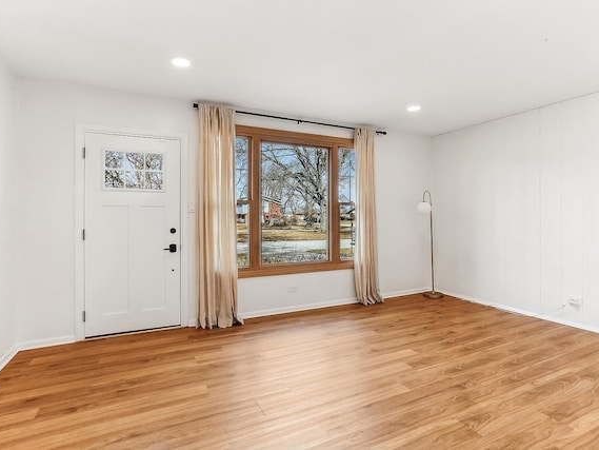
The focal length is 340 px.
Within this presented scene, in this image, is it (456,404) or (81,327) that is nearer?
(456,404)

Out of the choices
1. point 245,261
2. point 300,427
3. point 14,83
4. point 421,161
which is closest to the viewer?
point 300,427

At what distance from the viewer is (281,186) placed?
4.63 meters

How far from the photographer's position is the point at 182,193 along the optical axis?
388cm

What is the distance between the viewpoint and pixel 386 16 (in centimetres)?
229

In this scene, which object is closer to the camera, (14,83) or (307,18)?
(307,18)

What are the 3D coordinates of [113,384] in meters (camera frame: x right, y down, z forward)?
(-1.41, 1.20, 2.57)

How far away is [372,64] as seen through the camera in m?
3.02

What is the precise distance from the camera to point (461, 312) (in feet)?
14.5

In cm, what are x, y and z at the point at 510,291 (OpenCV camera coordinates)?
(285, 90, 451)

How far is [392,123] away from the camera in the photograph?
4934 millimetres

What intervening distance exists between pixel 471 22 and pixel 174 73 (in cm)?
253

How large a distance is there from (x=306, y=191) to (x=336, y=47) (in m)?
2.30

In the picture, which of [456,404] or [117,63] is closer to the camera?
[456,404]

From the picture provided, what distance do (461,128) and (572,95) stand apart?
151 cm

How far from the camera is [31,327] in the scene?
3303 millimetres

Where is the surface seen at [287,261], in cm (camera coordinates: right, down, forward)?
(-16, 51, 467)

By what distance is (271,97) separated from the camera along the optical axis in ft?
12.5

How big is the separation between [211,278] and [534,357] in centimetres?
330

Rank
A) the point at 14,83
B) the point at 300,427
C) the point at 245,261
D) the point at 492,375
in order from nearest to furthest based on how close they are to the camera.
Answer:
the point at 300,427 → the point at 492,375 → the point at 14,83 → the point at 245,261

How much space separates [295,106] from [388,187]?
202cm

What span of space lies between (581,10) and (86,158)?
14.2ft

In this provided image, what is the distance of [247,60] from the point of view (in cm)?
294
